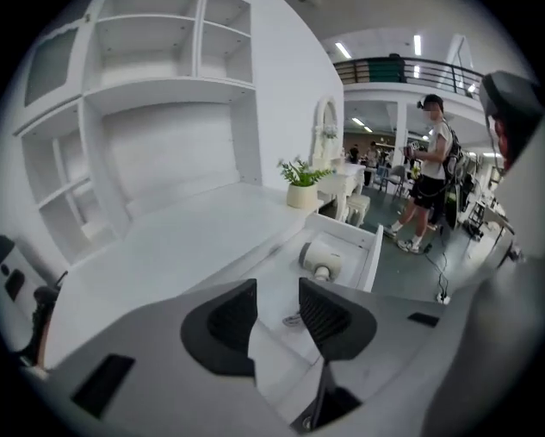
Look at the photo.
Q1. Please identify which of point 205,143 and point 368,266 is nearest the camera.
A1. point 368,266

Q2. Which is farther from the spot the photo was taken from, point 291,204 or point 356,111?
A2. point 356,111

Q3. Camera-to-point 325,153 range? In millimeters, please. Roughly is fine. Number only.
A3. 1341

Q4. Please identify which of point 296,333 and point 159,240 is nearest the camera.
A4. point 296,333

